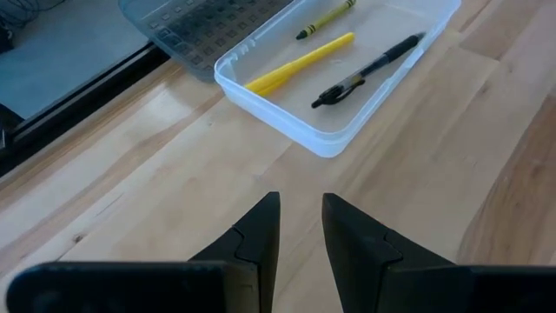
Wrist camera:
In the real scene, the spot at (56,161) and the spot at (32,43) are separated by 254.8 cm, point to point.
From the lens, the spot at (22,94) is about 174.8 cm away.
Measured in 3D, the distance from the spot at (221,162) to the spot at (283,137) is 5.6 cm.
